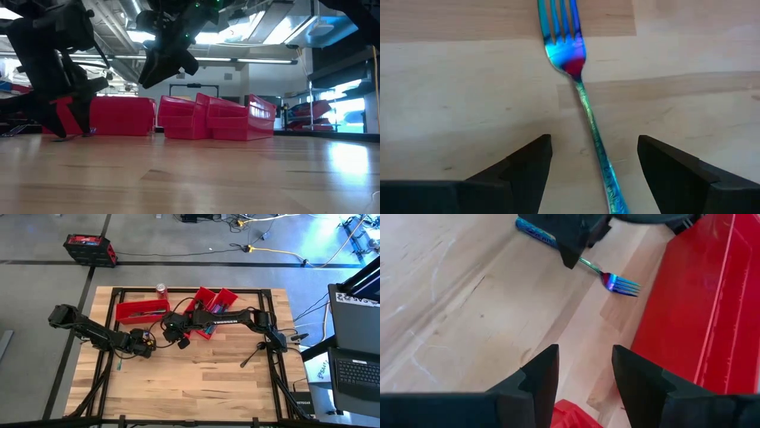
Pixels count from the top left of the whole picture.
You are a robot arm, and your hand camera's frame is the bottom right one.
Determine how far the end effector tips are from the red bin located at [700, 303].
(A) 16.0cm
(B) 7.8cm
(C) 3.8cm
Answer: (A)
